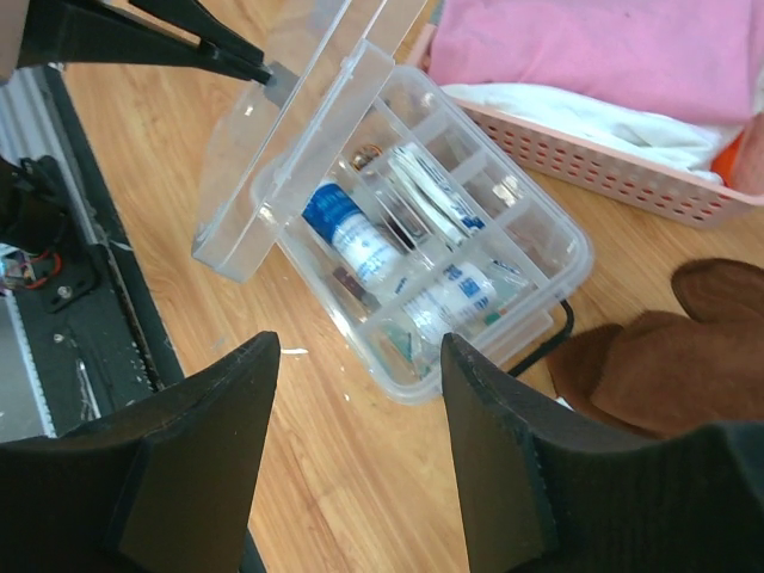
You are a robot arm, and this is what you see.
required lateral move for the white cloth @ 657,137: Right.
lateral correction for the lid: 0.8 cm to the left.
forward distance from the fingertips along the approach axis to the lid: 8.2 cm.
